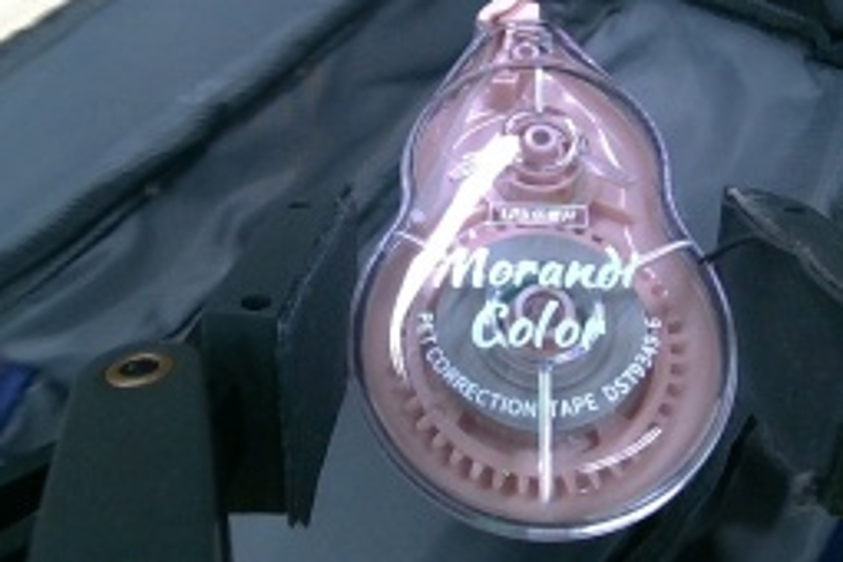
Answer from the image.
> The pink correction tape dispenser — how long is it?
6.2 centimeters or so.
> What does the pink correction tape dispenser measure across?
Roughly 4.2 centimeters.
